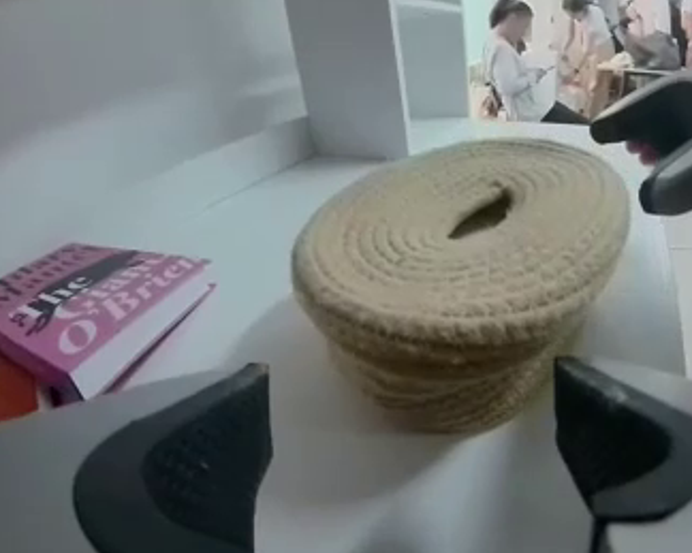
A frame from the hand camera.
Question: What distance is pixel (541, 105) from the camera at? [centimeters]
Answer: 142.0 cm, roughly.

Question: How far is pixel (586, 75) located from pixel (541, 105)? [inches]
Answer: I get 46.5 in.

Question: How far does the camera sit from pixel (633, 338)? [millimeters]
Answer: About 153 mm from the camera.

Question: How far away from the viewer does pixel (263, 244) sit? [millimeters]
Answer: Around 364 mm.

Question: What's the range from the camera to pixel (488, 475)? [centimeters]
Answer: Approximately 13.0 cm.

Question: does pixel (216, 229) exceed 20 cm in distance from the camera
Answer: Yep

